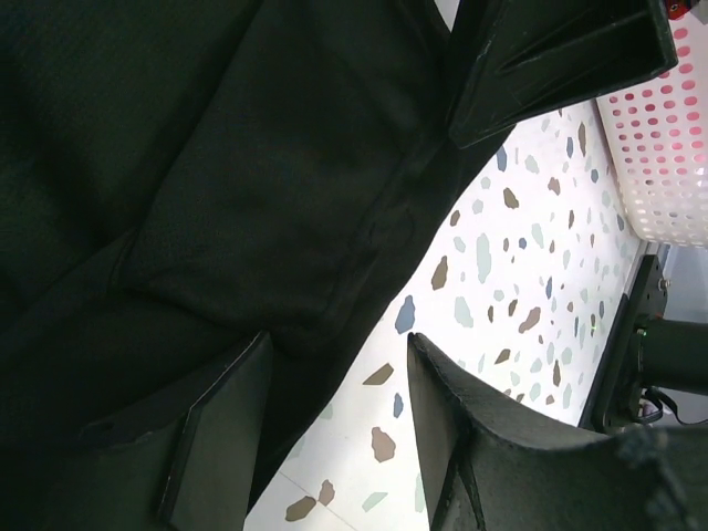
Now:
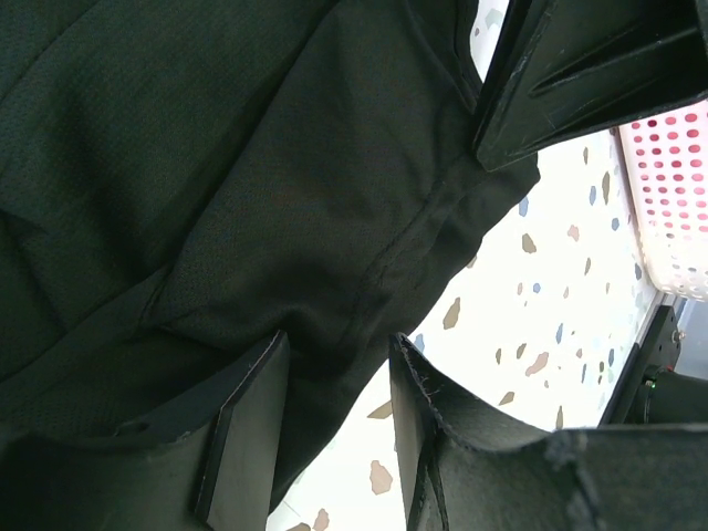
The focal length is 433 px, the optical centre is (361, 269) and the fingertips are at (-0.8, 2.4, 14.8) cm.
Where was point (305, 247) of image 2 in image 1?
[288, 204]
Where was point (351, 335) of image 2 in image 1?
[337, 297]
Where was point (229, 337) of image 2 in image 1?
[209, 302]
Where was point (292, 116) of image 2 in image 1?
[261, 63]
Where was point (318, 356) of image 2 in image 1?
[306, 320]
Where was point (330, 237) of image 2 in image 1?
[316, 193]
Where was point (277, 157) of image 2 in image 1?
[249, 107]
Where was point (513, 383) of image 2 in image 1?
[508, 340]
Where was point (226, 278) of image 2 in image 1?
[202, 236]
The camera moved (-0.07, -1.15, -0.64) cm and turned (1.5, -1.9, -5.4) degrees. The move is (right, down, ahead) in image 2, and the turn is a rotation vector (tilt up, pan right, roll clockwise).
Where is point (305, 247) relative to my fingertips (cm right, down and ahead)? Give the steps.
Same point in image 1: (288, 204)
Lens distortion: small
With the camera's turn undone = (288, 204) rotated by (-1.5, 1.9, 5.4) degrees = (309, 210)
Shift in y = 210 - 247 = -37 px
Pixels from centre = 210 - 269 = -59 px
Depth = (focal length × move down - pixels from centre × move ahead) / shift = (433 × (-1.15) - (-59) × (-0.64)) / (-37) = (-497.95 - 37.76) / (-37) = -535.71 / (-37) = 14.5 cm
Right of the camera = (x - centre x) × depth / focal length = (305 - 361) × 14.5 / 433 = -1.9 cm
Down from the camera = (y - centre y) × depth / focal length = (247 - 269) × 14.5 / 433 = -0.7 cm
From the fingertips = (right, down, depth) - fingertips = (-1.9, -0.7, 14.5) - (-0.8, 2.4, 14.8) = (-1.1, -3.1, -0.3) cm
Between the fingers? no
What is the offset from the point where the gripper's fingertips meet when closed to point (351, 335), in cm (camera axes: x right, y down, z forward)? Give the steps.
Same point in image 1: (337, 297)
Lens distortion: small
With the camera's turn undone = (337, 297) rotated by (-1.5, 1.9, 5.4) degrees = (348, 307)
Shift in y = 307 - 335 = -28 px
Pixels from centre = 307 - 269 = 38 px
Depth = (focal length × move down - pixels from centre × move ahead) / shift = (433 × (-1.15) - 38 × (-0.64)) / (-28) = (-497.95 - (-24.32)) / (-28) = -473.63 / (-28) = 16.9 cm
Right of the camera = (x - centre x) × depth / focal length = (351 - 361) × 16.9 / 433 = -0.4 cm
Down from the camera = (y - centre y) × depth / focal length = (335 - 269) × 16.9 / 433 = 2.6 cm
From the fingertips = (right, down, depth) - fingertips = (-0.4, 2.6, 16.9) - (-0.8, 2.4, 14.8) = (0.4, 0.2, 2.1) cm
Between the fingers? maybe
